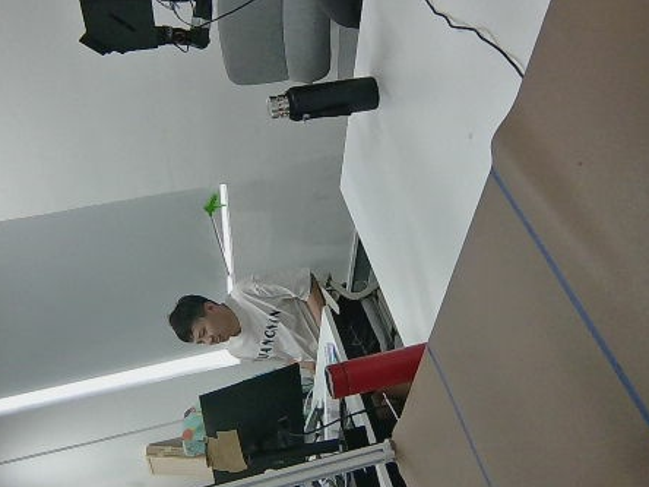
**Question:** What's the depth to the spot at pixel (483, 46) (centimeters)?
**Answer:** Estimated at 94.0 centimeters.

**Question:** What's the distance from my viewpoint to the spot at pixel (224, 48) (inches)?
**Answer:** 99.3 inches from the camera.

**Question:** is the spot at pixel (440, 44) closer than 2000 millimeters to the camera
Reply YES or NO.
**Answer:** YES

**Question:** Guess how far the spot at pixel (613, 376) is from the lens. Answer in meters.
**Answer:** I'd estimate 0.633 meters.

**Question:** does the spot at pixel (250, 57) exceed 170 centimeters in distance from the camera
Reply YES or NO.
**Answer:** YES

